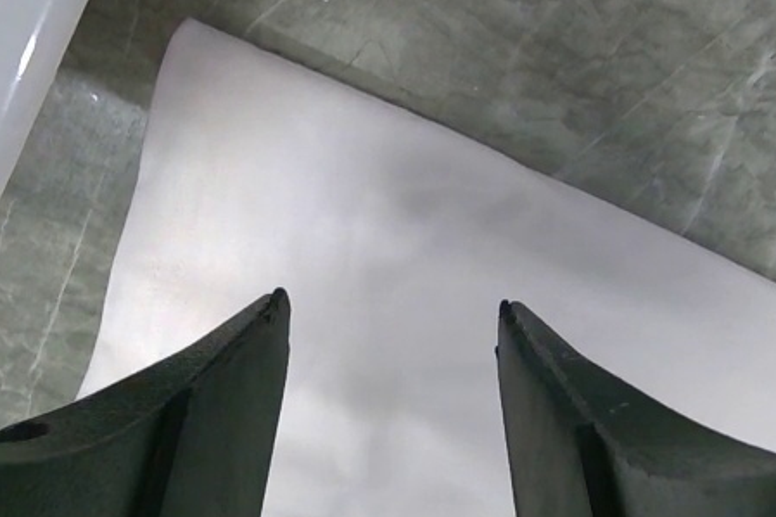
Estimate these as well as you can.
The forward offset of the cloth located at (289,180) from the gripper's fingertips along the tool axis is 2.4 inches.
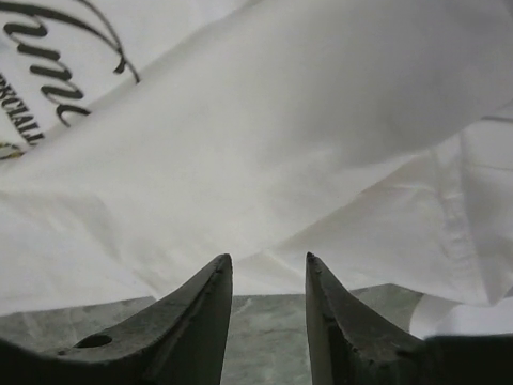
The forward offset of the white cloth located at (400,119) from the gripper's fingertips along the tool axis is 2.4 inches.
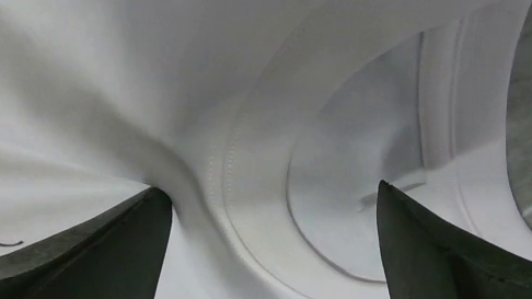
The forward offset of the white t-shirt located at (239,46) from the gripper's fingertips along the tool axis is 0.6 inches.
